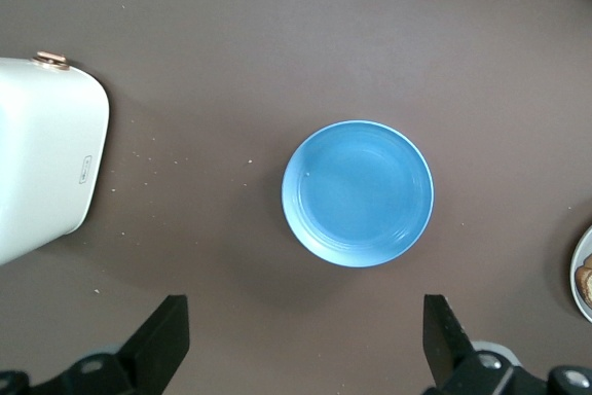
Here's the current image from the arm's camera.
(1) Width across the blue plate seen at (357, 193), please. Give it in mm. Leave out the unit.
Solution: 198
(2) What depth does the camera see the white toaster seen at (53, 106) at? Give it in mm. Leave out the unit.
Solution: 424
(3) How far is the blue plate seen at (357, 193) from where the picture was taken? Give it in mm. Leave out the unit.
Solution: 541
